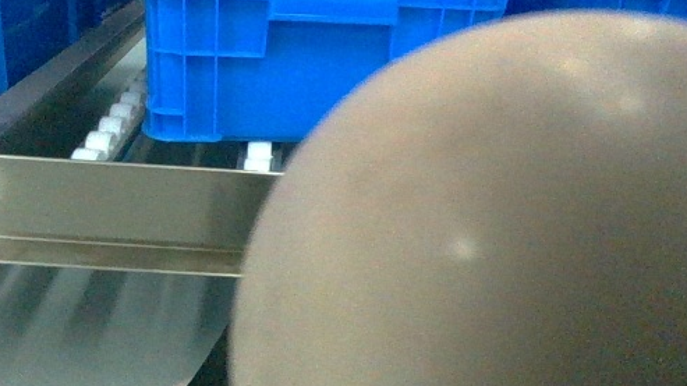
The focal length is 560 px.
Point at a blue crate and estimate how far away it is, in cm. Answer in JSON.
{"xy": [272, 18], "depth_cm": 43.9}
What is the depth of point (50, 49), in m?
0.66
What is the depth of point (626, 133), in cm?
6.2
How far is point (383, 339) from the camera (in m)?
0.06
